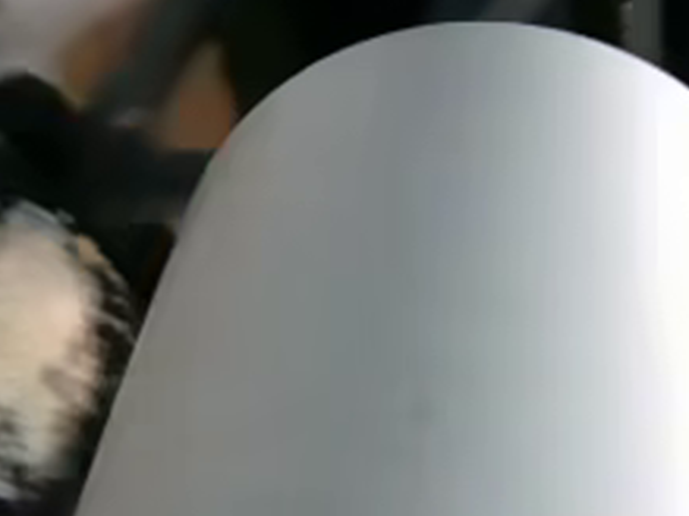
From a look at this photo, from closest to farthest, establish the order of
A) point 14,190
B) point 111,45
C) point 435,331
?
point 435,331, point 14,190, point 111,45

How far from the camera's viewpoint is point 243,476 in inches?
2.61

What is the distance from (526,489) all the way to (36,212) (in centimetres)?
54.8

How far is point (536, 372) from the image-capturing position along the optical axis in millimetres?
67

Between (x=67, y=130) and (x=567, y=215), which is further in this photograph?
(x=67, y=130)

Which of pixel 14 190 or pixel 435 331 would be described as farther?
pixel 14 190

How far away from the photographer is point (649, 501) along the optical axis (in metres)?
0.06

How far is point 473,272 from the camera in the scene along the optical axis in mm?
72

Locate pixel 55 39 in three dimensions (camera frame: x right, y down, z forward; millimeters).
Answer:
(-166, -127, 609)

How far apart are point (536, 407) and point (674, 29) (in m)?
0.13

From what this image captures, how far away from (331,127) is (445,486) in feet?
0.12

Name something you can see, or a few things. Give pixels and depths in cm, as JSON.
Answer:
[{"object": "cup", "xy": [467, 394], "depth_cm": 6.6}]

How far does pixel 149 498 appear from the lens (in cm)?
7.1

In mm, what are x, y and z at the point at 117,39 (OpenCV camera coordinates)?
(-168, -165, 787)

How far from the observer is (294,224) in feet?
0.27

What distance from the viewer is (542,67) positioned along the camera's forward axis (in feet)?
0.28

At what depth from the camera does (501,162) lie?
7.9cm
